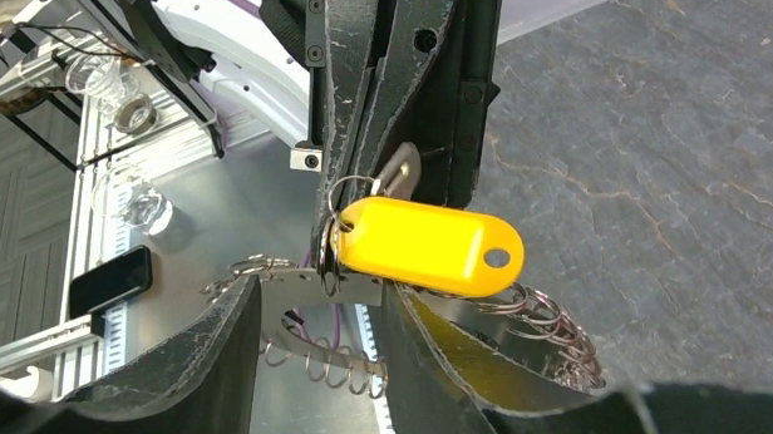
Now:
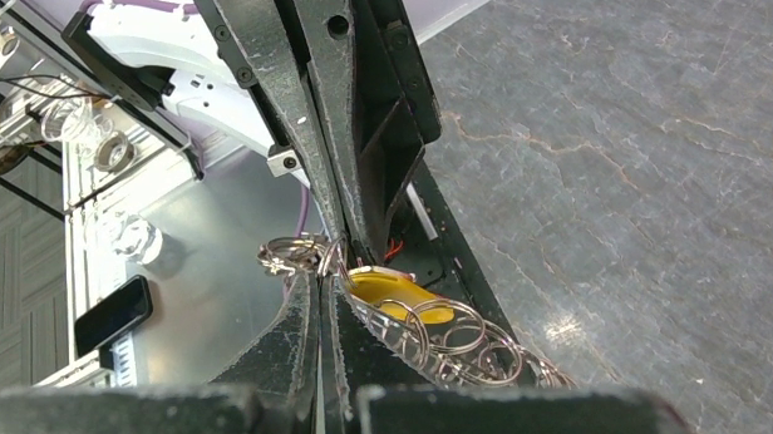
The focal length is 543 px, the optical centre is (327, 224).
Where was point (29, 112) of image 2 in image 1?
[55, 57]
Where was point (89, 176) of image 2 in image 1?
[107, 134]
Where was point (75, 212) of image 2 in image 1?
[88, 169]
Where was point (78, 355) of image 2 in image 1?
[70, 316]
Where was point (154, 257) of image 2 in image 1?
[161, 230]
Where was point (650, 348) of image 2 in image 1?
hidden
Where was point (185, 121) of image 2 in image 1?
[215, 97]
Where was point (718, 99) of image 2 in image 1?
[771, 170]
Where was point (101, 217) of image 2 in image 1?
[112, 178]
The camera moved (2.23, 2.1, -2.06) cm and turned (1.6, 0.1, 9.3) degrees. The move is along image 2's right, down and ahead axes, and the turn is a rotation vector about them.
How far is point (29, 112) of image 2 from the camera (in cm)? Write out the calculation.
Same point in image 1: (55, 57)
Lens distortion: small
Without the rotation = (55, 57) rotated by (-1.6, -0.1, -9.3) degrees = (34, 119)
Parallax in y = 119 - 112 = 7 px, too small to triangulate
Depth ≈ 118.1 cm
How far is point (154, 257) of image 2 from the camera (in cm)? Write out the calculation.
Same point in image 1: (161, 230)
Lens distortion: small
Without the rotation = (161, 230) rotated by (-1.6, -0.1, -9.3) degrees = (164, 272)
Parallax in y = 272 - 257 = 15 px
Pixels from centre = 272 - 224 = 48 px
Depth = (focal length × move down - pixels from centre × move ahead) / parallax = (543 × 2.1 - 48 × (-2.06)) / 15 = (1140.3 - (-98.88)) / 15 = 1239.18 / 15 = 82.6 cm
